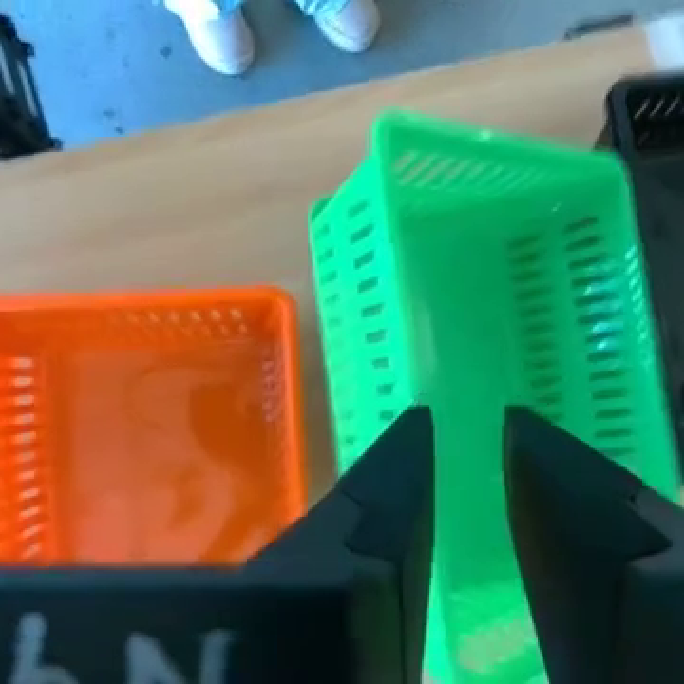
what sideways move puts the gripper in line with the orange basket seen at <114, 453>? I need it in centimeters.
13 cm to the left.
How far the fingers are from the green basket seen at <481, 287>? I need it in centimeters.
16 cm.
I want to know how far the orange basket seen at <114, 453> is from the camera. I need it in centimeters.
Approximately 25 cm.
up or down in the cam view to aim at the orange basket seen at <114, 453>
Shift down.
